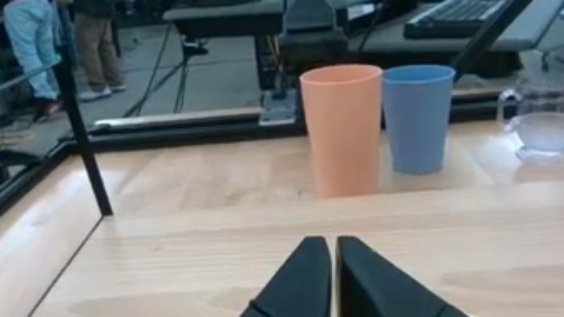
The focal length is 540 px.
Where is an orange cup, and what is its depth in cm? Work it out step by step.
Pixel: (339, 87)
Opposite edges: (309, 130), (379, 130)
Apparent size = 379 - 309 = 70 px
Actual size ≈ 6.6 cm
Depth = focal length * actual size / apparent size = 540 * 6.6 / 70 = 50.9 cm
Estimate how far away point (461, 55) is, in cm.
73.7
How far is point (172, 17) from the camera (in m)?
1.229
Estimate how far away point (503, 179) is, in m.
0.553
